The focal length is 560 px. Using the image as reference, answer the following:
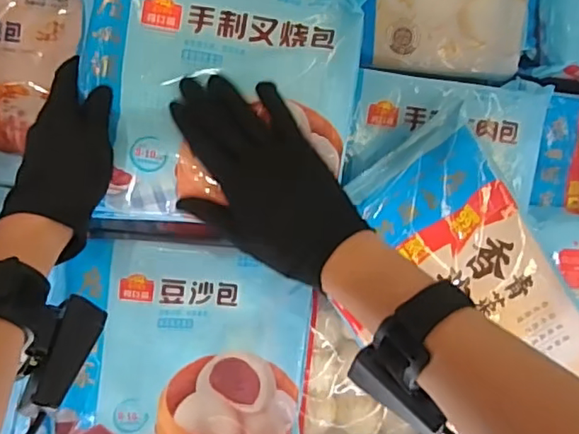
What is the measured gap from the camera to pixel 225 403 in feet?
1.639

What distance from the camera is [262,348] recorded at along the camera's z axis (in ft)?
1.650

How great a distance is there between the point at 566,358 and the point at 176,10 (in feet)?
1.481

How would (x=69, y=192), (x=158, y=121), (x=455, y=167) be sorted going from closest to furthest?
1. (x=69, y=192)
2. (x=158, y=121)
3. (x=455, y=167)

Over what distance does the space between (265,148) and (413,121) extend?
158 mm

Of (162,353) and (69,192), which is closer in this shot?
(69,192)

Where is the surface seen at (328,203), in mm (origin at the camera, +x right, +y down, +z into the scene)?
(29, -10, 418)

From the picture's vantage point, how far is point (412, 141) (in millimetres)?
478

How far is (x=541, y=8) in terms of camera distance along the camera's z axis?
599 mm

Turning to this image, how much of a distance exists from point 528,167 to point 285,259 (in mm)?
279

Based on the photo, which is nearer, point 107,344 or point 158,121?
point 158,121

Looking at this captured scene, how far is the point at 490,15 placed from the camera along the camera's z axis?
0.578m

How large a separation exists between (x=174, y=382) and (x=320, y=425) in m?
0.157

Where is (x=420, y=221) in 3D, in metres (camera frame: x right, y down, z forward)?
(0.112, 0.003, 0.478)

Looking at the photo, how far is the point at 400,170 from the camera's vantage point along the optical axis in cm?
47.1

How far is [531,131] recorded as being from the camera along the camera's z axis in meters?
0.526

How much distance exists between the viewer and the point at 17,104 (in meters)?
0.524

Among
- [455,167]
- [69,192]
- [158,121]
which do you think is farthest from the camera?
[455,167]

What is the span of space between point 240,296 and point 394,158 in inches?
7.12

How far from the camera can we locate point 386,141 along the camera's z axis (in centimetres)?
50.8

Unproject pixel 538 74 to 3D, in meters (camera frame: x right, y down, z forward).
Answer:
(0.276, -0.159, 0.611)

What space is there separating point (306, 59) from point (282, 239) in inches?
5.49
